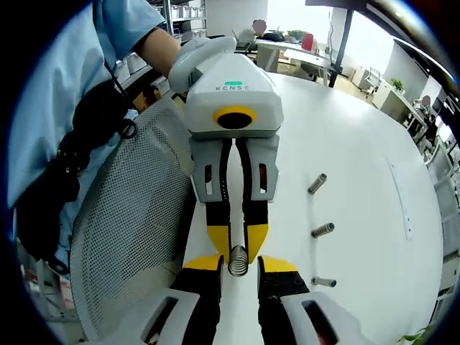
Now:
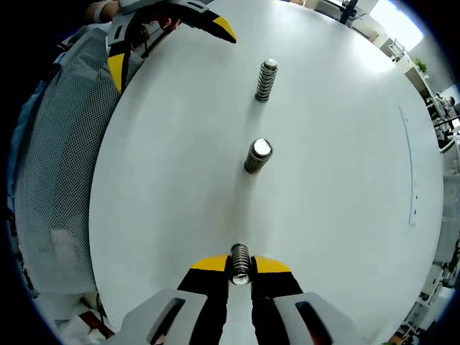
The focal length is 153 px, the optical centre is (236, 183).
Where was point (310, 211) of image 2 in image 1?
[342, 250]
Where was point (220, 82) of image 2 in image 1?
[284, 180]
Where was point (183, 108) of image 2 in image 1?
hidden
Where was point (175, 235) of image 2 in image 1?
hidden
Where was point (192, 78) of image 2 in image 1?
hidden
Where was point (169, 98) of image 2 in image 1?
hidden
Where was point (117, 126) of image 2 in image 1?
hidden
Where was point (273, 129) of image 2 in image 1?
[318, 210]
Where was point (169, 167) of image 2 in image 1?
[266, 240]
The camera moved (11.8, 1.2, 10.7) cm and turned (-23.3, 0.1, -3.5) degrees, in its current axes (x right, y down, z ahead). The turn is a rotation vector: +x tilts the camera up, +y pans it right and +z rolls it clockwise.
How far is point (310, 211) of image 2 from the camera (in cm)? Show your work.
Match in image 1: (342, 250)
Lens distortion: too large to triangulate
Estimated depth ≈ 14.8 cm
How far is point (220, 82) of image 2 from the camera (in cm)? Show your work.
Match in image 1: (284, 180)
Lens distortion: too large to triangulate
Estimated depth ≈ 16.1 cm
